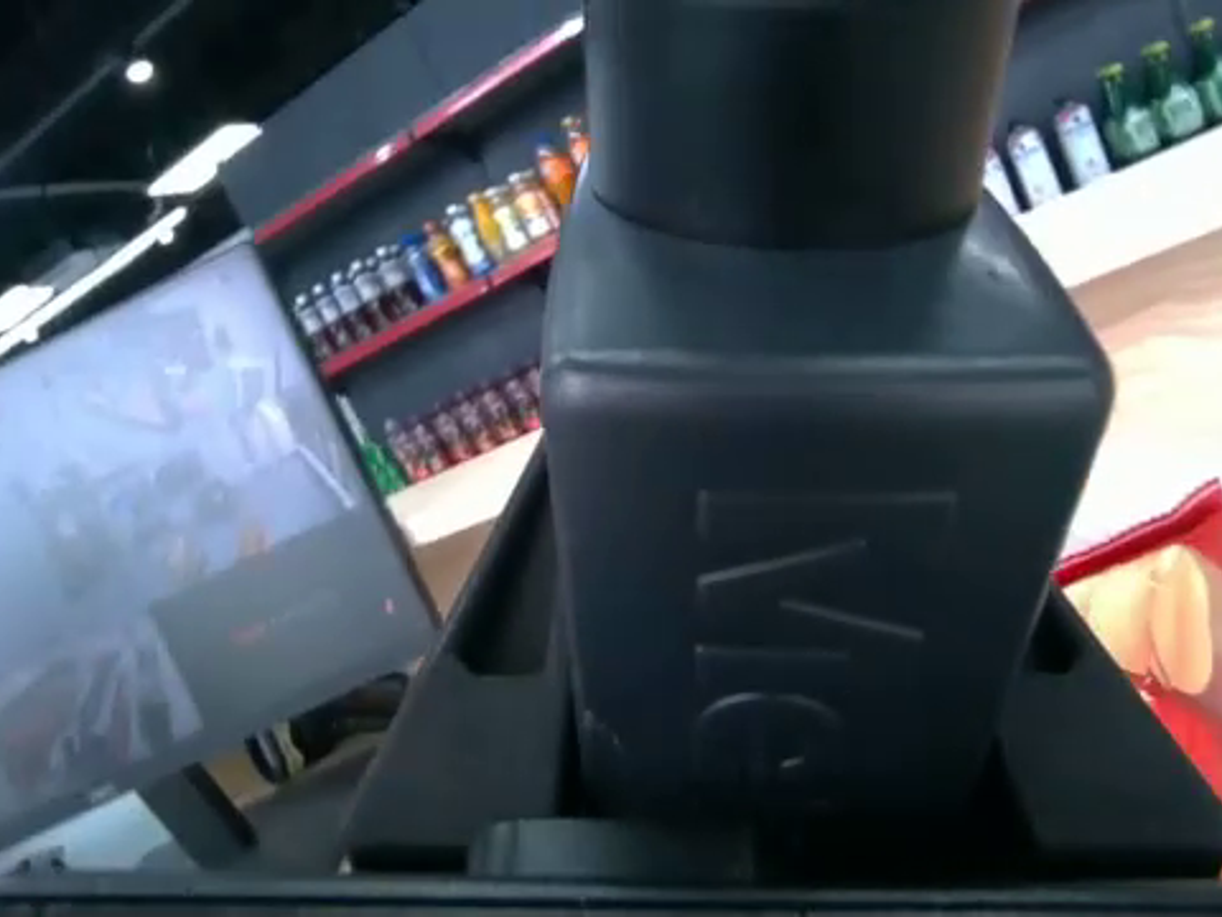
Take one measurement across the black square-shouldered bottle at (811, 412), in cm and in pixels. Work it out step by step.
Physical size ≈ 3.3 cm
Edges: (546, 412), (1108, 412)
Apparent size = 1108 − 546 = 562 px
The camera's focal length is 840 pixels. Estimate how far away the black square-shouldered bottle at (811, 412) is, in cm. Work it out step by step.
Depth = focal length × physical size ÷ apparent size = 840 × 3.3 ÷ 562 = 4.9 cm
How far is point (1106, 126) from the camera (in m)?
1.515
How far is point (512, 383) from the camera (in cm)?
184.0
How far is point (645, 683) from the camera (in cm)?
6.3
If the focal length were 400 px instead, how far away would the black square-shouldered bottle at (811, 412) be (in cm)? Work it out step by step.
Depth = focal length × physical size ÷ apparent size = 400 × 3.3 ÷ 562 = 2.3 cm
